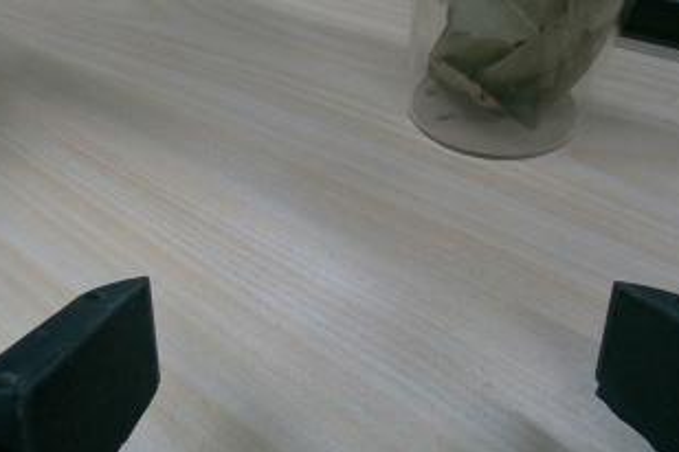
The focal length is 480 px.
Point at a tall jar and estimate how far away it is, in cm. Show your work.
Pixel: (504, 53)
Opposite edges: (412, 78), (587, 78)
Size in the image = 587 − 412 = 175 px
Actual size ≈ 5.6 cm
Distance = focal length × actual size / size in the image = 480 × 5.6 / 175 = 15.4 cm
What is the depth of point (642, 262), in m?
0.136
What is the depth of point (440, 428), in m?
0.112
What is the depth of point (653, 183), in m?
0.154
